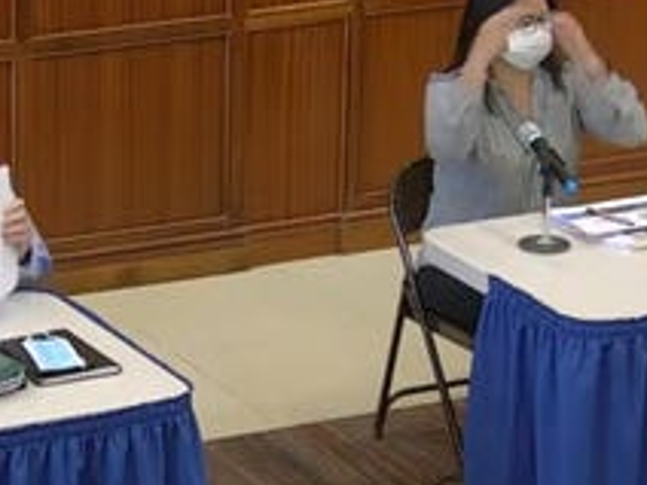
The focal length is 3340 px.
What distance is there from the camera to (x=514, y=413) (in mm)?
7482

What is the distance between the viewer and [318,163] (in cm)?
977

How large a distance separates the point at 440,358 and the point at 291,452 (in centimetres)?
60

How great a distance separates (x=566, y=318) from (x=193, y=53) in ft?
8.14

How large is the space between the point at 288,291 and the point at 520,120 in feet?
5.72

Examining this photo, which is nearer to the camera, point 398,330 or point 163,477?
point 163,477

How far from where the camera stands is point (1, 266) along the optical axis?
6.95 m

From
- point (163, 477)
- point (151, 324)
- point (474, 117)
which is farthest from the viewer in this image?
point (151, 324)

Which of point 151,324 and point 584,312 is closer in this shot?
point 584,312

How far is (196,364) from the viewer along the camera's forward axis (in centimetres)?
909

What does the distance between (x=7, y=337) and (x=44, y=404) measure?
371 millimetres

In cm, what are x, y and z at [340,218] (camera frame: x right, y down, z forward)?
(5, -7, 986)

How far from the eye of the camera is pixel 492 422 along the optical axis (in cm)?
754

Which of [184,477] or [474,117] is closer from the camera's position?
[184,477]

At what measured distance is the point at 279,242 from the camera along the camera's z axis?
9.79m

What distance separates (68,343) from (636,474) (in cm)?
135

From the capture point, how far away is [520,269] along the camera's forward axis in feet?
24.7

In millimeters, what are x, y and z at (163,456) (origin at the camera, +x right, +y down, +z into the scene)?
(-320, 427, 6667)

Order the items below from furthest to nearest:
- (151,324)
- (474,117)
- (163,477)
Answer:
(151,324)
(474,117)
(163,477)

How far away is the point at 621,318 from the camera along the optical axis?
7.26 m

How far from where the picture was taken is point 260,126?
9.64 m

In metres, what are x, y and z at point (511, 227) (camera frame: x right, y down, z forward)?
(0.44, -0.04, 7.86)

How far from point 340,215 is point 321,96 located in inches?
15.1
